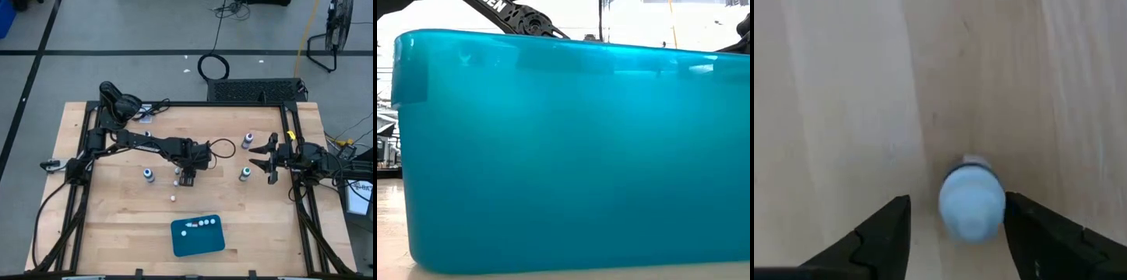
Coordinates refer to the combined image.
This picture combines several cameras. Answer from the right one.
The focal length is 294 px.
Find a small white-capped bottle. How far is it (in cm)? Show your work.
Pixel: (972, 202)
Endpoints: (938, 198), (1005, 198)
Size in the image = 1005 - 938 = 67 px
True size ≈ 1.9 cm
Distance = focal length · true size / size in the image = 294 · 1.9 / 67 = 8.3 cm
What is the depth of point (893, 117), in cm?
10.6
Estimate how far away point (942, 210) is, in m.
0.084
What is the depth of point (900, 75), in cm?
10.4
